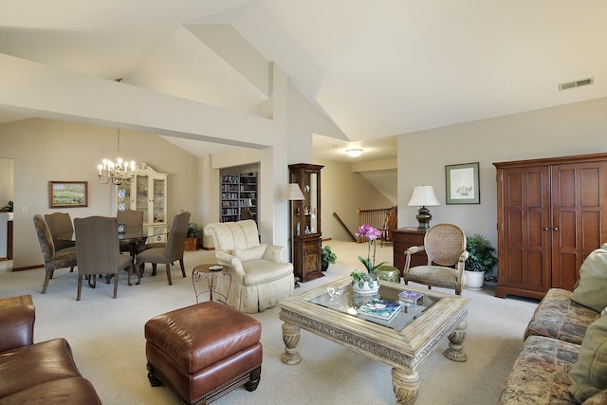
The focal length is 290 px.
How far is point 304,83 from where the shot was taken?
4.95 meters

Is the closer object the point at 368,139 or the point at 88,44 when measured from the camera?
the point at 88,44

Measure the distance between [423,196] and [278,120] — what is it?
2.63 metres

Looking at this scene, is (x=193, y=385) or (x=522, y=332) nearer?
(x=193, y=385)

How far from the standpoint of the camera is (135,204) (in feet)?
22.1

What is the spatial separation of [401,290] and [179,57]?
4.49 m

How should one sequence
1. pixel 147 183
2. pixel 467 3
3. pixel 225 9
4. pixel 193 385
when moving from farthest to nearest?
pixel 147 183
pixel 225 9
pixel 467 3
pixel 193 385

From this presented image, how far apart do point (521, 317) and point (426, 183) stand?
100 inches

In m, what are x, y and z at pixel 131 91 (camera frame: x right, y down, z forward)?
(-1.94, -1.25, 3.28)

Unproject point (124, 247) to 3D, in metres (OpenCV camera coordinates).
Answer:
(-2.99, 0.75, 4.88)

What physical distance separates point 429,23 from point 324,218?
6.20m

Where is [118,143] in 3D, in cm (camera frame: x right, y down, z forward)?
(-421, -134, 663)

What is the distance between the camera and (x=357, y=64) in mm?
4191

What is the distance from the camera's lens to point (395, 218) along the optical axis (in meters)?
8.21

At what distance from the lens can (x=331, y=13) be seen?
3.57 m

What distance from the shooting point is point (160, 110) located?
3.49m

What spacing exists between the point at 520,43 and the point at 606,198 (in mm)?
1963

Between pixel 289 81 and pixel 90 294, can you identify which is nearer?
pixel 90 294

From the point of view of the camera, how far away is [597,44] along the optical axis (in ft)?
10.00

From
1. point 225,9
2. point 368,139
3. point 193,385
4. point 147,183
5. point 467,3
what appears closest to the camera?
point 193,385

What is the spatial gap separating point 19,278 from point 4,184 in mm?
3180

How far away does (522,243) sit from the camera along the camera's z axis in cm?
369

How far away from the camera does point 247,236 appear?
4137mm
